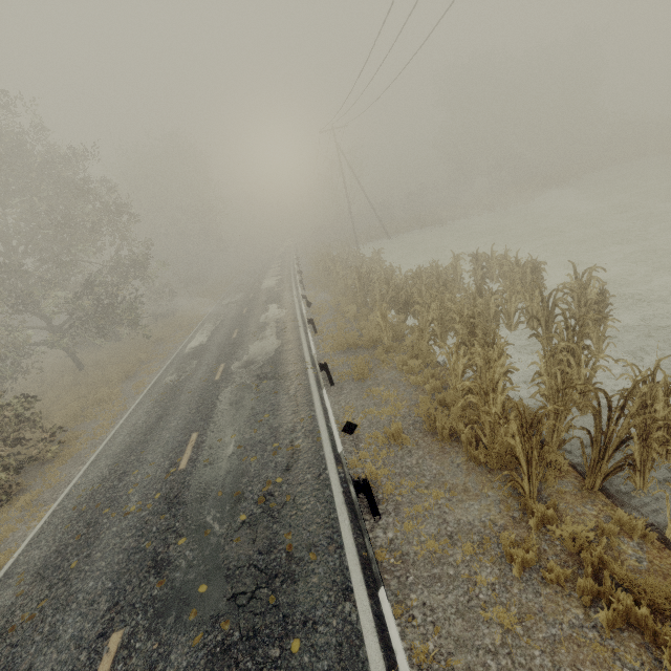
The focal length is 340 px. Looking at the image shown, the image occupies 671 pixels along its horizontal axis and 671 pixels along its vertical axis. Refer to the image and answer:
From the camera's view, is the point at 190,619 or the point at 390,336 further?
the point at 390,336

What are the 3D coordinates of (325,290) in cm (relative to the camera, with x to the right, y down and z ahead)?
(-68, -303, 2283)

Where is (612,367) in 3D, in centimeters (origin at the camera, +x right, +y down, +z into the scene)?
(667, 77, 807)

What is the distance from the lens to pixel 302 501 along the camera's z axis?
20.8 feet

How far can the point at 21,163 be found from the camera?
54.6 ft

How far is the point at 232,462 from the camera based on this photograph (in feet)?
26.1

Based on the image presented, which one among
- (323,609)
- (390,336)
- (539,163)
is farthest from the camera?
(539,163)

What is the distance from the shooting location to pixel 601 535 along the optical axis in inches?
179

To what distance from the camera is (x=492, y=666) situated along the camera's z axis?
12.1ft

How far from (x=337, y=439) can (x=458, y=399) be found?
2862mm

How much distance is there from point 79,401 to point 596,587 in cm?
1909

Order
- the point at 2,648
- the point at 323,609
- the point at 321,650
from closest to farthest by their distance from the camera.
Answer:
the point at 321,650 → the point at 323,609 → the point at 2,648

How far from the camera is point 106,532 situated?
23.2 ft

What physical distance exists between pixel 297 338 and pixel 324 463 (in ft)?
27.8

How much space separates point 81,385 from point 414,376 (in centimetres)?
2011

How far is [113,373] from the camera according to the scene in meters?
18.4

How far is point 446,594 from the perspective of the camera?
445cm

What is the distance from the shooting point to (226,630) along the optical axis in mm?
4594

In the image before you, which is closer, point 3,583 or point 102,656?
point 102,656

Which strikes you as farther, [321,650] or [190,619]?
[190,619]

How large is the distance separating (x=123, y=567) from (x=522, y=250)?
22343 millimetres
